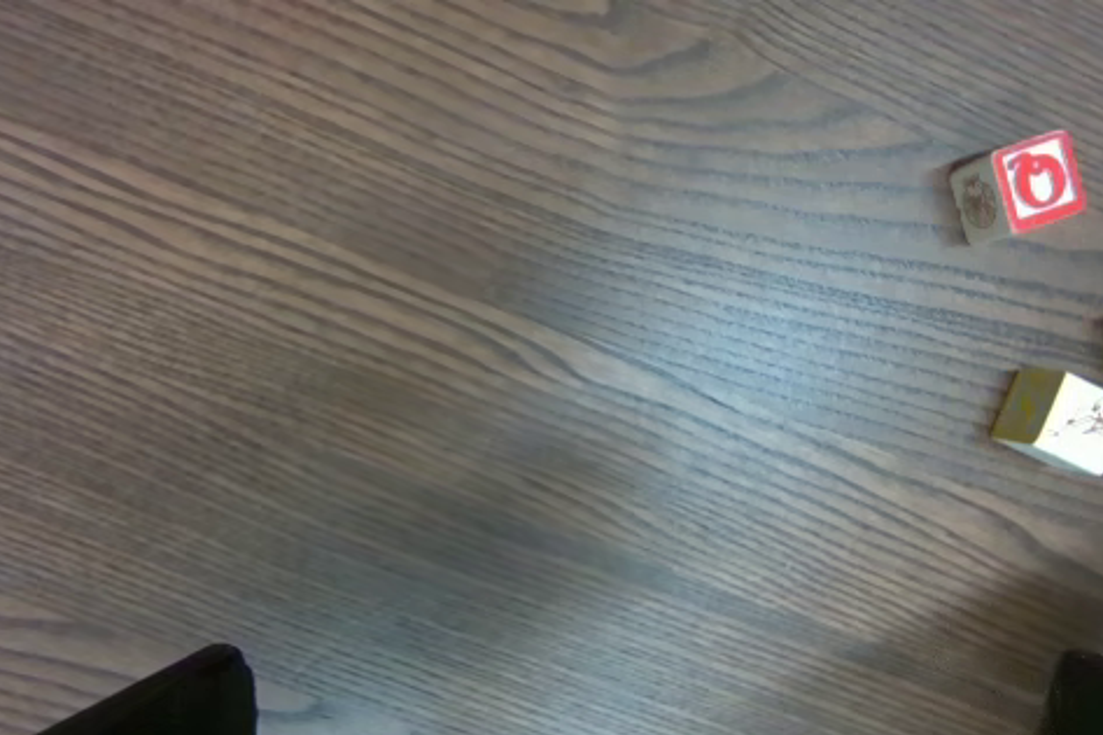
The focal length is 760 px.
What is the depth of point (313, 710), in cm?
28.5
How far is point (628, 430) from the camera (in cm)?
28.8
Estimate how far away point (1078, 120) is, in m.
0.296
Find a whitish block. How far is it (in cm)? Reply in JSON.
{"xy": [1062, 421], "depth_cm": 27.2}
